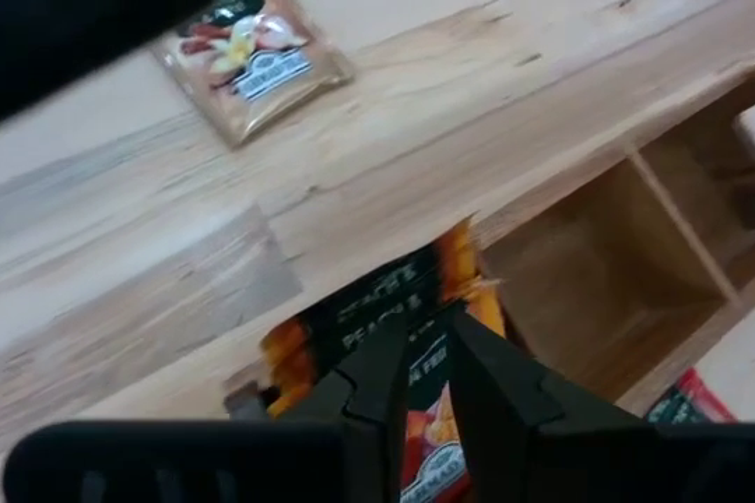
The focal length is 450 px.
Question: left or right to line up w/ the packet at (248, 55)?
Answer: Left!

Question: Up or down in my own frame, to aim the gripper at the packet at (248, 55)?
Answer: The gripper should go up.

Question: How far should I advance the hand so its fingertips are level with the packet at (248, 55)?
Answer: The packet at (248, 55) is 10.9 cm ahead.

